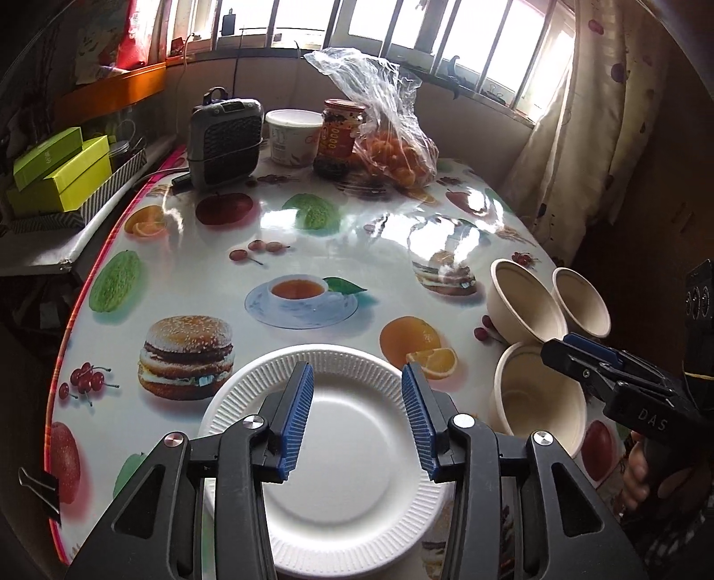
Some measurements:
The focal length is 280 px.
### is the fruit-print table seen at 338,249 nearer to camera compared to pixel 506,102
Yes

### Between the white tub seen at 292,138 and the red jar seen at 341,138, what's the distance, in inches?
About 3.4 in

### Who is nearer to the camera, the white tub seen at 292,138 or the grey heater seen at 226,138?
The grey heater

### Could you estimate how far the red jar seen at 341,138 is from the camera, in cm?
About 37.8 cm

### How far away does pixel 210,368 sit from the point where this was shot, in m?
About 0.201 m

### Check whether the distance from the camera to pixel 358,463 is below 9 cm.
No

